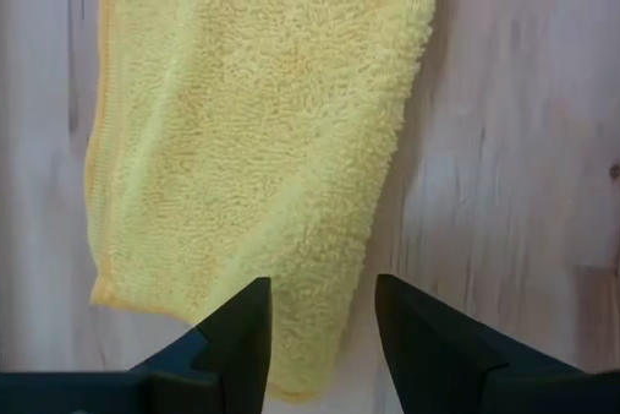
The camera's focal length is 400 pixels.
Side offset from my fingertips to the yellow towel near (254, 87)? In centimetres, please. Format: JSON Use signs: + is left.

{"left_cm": 2.0}

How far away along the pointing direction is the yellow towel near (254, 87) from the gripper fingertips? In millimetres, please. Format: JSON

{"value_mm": 46}

